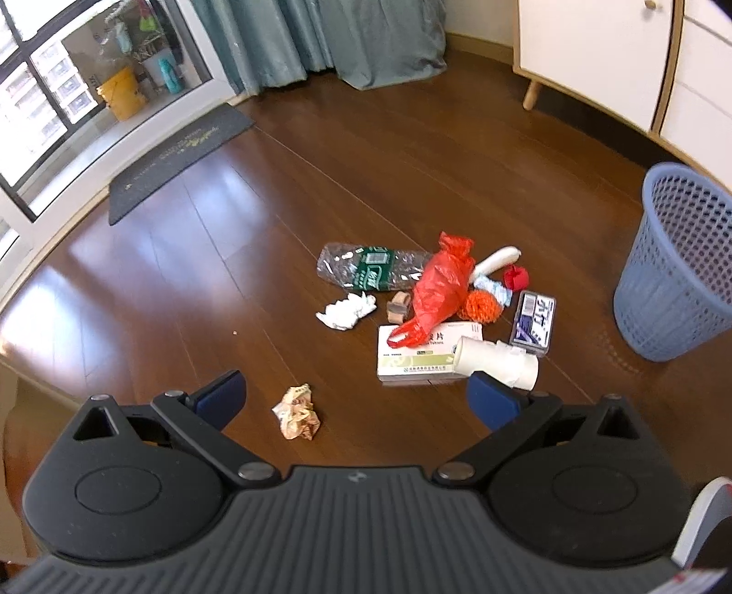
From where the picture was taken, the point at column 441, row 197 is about 25 inches away.
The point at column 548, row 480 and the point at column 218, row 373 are 22 inches apart.
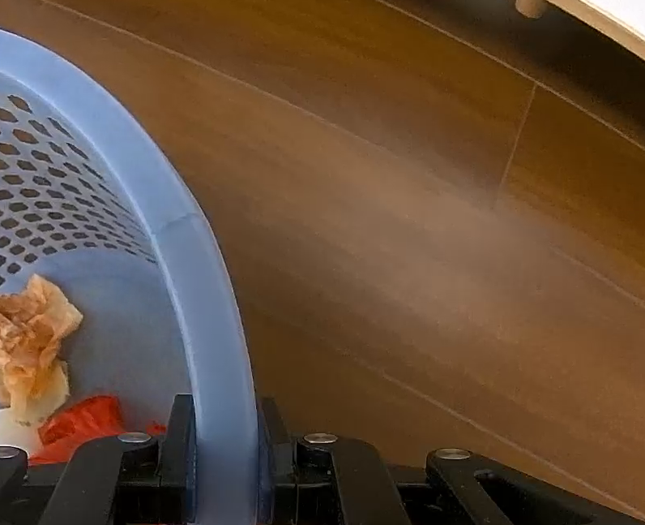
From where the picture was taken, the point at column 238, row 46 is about 18 inches away.
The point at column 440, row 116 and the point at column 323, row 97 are 4 inches apart.
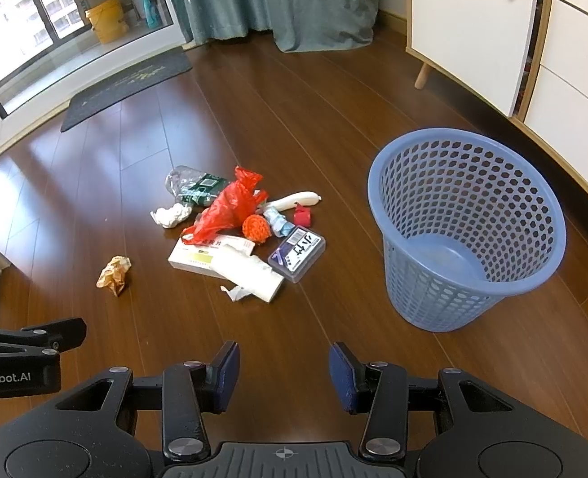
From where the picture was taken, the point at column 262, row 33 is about 52 inches away.
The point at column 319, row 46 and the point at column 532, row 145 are 32 inches apart.
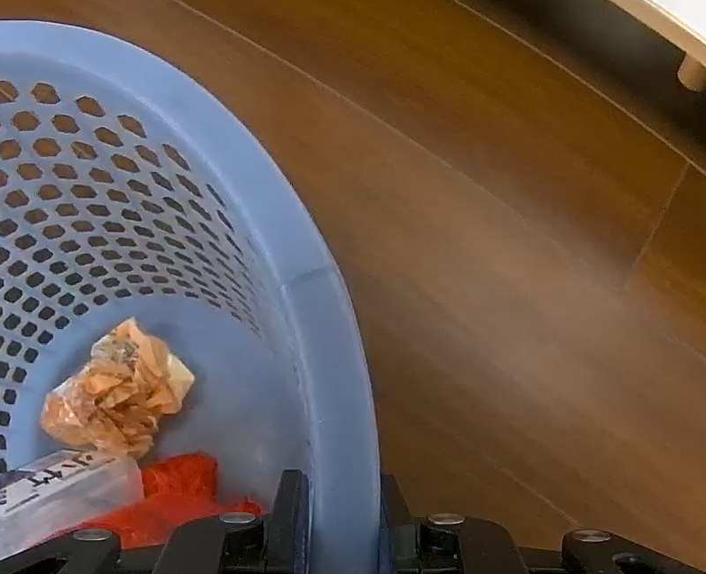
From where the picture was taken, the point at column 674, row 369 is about 16 inches away.
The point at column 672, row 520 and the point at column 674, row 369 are 4 inches apart.
